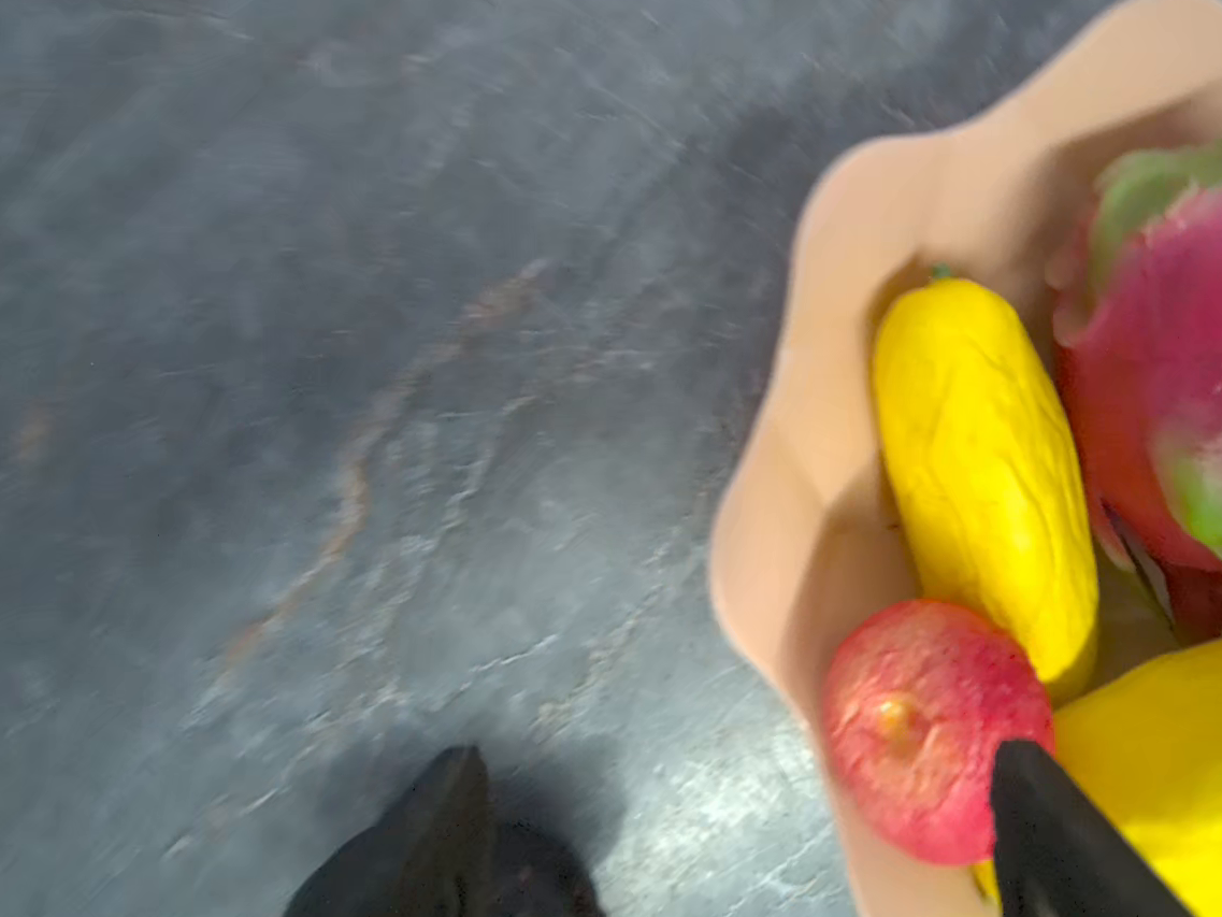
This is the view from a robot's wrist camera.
Prompt: I'd like to know which is nearer the camera: the fruit bowl or the red fruit seen at (935,690).
a) the red fruit
b) the fruit bowl
Response: a

Prompt: Before I go further, how long is the yellow fruit seen at (978,448)?
a) 6 cm
b) 11 cm
Response: b

Prompt: Give me the width of the yellow fruit seen at (978,448), please.
a) 5 cm
b) 2 cm
Response: a

Prompt: camera to the yellow fruit seen at (978,448) distance pls
a) 18 cm
b) 64 cm
c) 34 cm
d) 118 cm
Response: a

